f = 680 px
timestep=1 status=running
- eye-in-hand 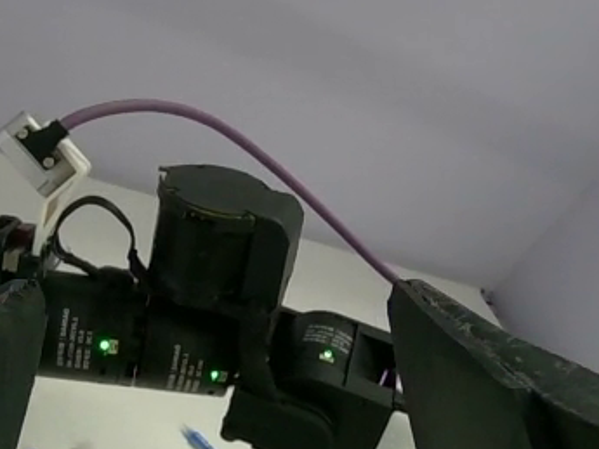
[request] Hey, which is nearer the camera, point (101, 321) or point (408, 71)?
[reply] point (101, 321)
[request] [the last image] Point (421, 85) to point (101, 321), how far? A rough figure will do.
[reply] 26 inches
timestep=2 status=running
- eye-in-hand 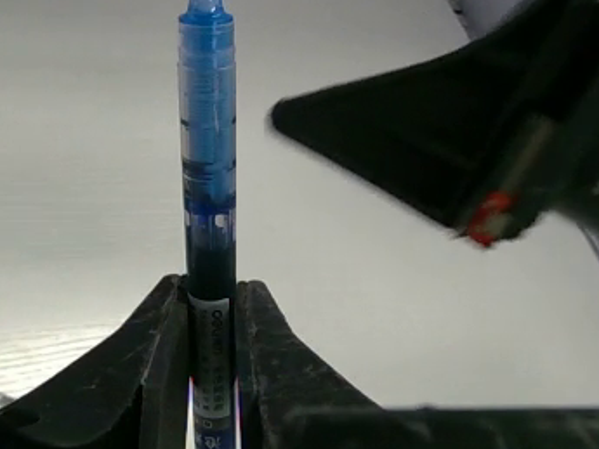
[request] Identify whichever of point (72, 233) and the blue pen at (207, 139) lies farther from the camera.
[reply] point (72, 233)
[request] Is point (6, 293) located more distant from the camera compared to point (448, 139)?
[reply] yes
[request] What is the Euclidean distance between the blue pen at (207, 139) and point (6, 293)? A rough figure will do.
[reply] 14 inches
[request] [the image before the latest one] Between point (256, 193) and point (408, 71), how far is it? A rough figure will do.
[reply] 23 inches
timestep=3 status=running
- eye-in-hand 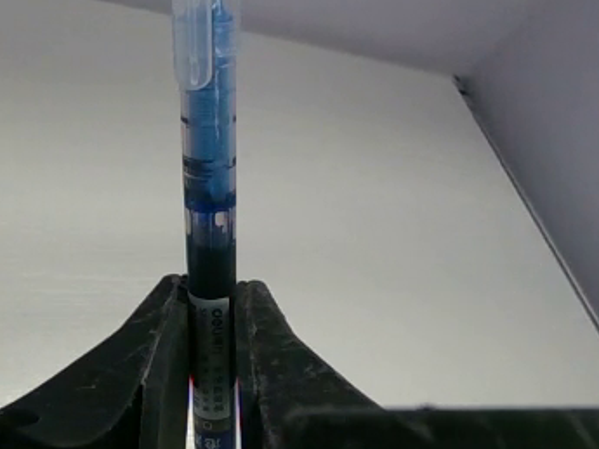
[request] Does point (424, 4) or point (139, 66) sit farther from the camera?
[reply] point (424, 4)
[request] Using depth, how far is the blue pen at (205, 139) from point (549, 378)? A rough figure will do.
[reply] 26 inches
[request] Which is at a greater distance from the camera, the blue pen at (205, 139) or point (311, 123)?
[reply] point (311, 123)
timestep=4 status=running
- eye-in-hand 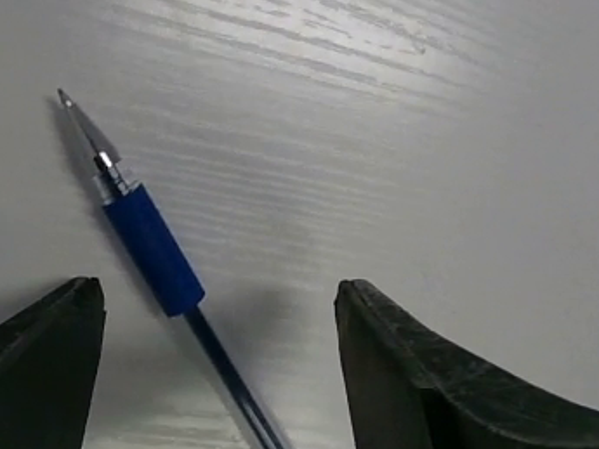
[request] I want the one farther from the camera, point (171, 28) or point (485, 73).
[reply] point (485, 73)
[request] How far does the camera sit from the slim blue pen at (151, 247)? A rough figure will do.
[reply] 6 inches
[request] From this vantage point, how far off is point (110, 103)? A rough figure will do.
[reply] 6 inches
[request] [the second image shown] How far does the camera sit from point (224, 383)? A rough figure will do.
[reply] 5 inches
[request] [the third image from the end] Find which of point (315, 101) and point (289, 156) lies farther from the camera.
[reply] point (289, 156)
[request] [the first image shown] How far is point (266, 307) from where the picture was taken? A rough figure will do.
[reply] 13 inches
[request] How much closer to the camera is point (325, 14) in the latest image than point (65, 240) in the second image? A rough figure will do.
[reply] 12 inches
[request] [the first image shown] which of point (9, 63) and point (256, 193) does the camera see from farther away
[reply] point (9, 63)
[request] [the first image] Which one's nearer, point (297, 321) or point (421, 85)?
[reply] point (297, 321)
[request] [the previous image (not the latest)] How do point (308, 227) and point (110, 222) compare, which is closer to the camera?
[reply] point (110, 222)
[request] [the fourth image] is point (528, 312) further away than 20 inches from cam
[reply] no
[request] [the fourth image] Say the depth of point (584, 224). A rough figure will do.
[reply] 8 inches
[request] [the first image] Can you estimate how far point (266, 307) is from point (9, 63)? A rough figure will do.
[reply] 21 inches
